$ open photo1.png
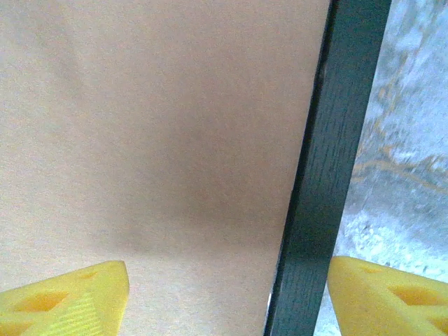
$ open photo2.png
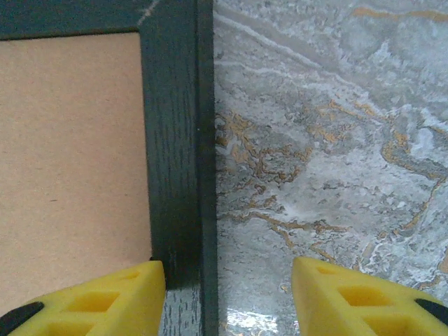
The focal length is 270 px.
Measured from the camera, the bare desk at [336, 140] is 4.0 inches away.
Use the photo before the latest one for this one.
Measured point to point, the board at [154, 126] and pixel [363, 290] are 3.8 inches apart.
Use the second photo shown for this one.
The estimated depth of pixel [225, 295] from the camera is 4.7 inches.
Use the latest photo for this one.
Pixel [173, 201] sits 3.9 inches from the camera.
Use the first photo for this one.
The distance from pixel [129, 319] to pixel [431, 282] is 5.0 inches.
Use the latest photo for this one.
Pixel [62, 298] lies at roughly 2.6 inches from the camera.
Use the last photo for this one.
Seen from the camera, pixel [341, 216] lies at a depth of 4.2 inches.
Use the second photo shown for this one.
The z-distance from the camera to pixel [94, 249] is 4.3 inches.
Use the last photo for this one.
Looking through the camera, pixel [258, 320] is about 4.7 inches away.
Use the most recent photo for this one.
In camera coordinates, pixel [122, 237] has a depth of 4.2 inches.
